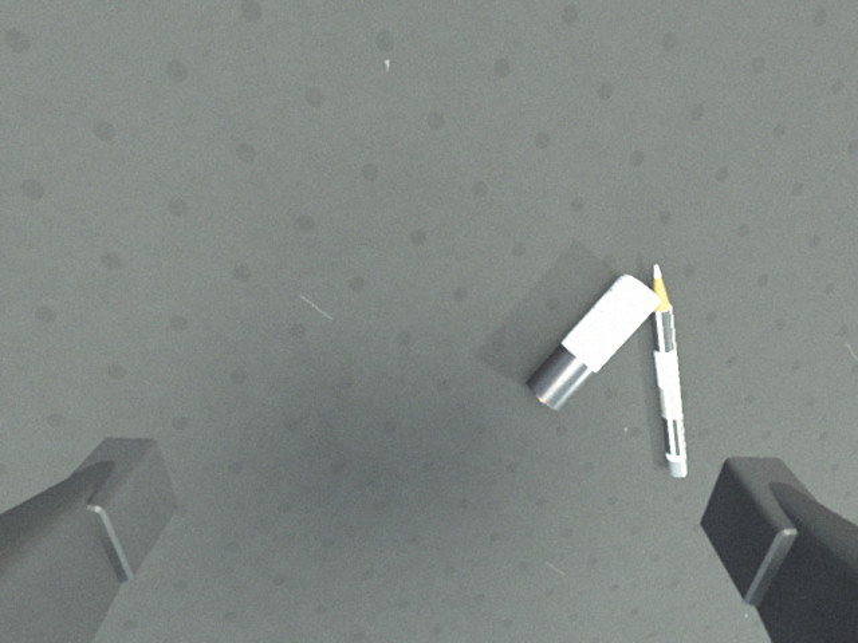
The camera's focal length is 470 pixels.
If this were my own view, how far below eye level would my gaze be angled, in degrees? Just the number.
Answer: 66
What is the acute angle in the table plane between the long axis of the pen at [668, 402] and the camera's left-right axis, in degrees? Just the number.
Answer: 73
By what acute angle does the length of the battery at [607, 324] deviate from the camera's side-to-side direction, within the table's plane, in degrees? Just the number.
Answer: 49
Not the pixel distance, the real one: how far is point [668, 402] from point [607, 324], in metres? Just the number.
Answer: 0.07
